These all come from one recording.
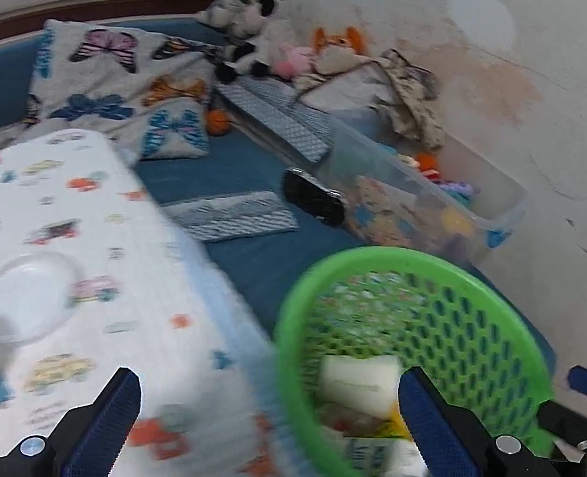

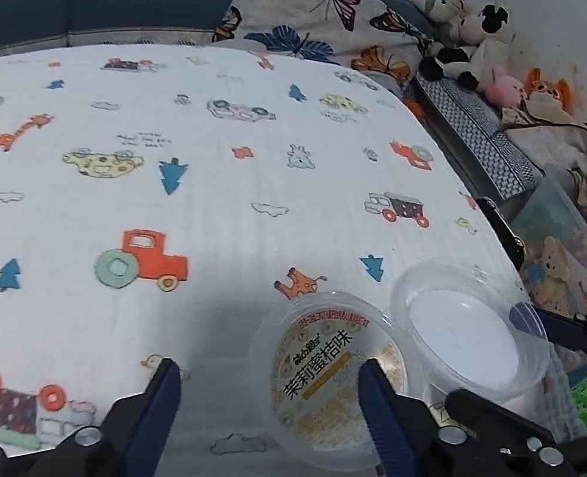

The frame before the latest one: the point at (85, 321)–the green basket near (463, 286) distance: 357 mm.
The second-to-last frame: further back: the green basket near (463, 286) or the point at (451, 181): The point at (451, 181).
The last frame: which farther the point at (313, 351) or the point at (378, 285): The point at (378, 285).
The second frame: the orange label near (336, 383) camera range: 123 mm.
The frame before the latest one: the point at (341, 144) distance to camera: 786 mm.
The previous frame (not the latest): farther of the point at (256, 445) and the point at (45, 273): The point at (45, 273).
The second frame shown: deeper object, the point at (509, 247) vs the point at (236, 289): The point at (509, 247).
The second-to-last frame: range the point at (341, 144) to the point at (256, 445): 693 mm.
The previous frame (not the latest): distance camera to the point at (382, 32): 909 mm.
